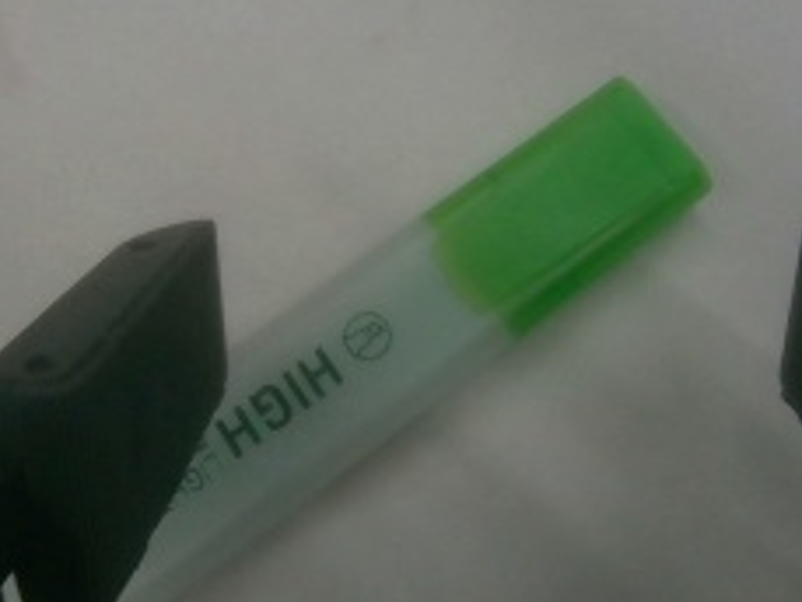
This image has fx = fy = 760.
How big is the green cap @ (572, 201) along its longest side? Answer in meters. Answer: around 0.041 metres
Could a parallel gripper set to 0.0096 metres close around the green cap @ (572, 201)? (yes/no) Answer: no
How far into the scene is the green cap @ (572, 201), counting from the camera? Answer in meters. Answer: around 0.115 metres
